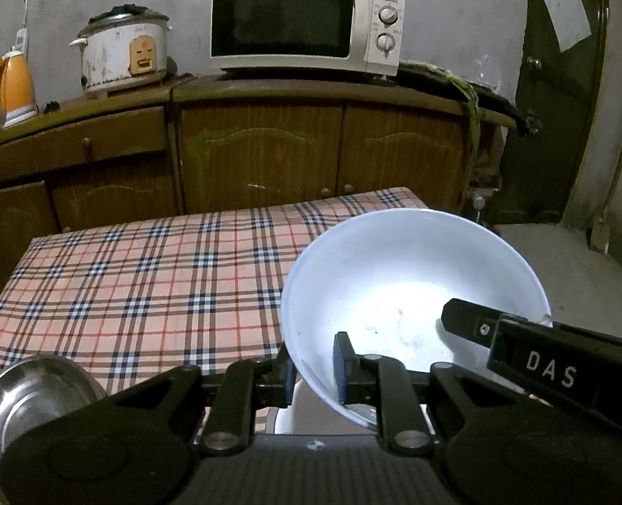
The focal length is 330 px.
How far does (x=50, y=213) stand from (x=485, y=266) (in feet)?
3.113

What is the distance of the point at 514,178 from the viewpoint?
149.3 centimetres

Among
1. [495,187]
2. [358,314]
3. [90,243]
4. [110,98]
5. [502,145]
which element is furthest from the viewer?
[502,145]

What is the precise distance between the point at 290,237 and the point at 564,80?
70.92 inches

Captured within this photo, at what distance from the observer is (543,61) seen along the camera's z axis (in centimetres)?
109.8

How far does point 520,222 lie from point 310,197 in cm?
159.1

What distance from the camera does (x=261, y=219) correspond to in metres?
0.616

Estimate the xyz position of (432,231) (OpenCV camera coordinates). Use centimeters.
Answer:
(7.2, -1.3, 18.3)

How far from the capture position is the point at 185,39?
2.923 feet

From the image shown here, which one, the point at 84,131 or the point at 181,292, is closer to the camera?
the point at 181,292

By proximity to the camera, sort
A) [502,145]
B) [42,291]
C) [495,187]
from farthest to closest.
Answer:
1. [502,145]
2. [495,187]
3. [42,291]

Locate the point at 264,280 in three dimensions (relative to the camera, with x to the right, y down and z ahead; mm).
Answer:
(-70, 41, 477)

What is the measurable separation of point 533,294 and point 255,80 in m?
0.692

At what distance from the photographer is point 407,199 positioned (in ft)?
2.414

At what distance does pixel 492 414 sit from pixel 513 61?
1.626 meters

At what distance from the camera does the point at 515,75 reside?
3.659 feet

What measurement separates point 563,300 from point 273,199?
1.351 metres

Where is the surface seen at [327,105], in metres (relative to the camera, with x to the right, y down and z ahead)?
(0.034, -0.328, 0.673)

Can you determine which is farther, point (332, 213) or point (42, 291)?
point (332, 213)

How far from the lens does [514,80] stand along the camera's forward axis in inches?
44.42

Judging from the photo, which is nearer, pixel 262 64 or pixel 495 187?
pixel 262 64

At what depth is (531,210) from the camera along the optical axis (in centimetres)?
166.3

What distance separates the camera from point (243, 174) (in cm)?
73.0
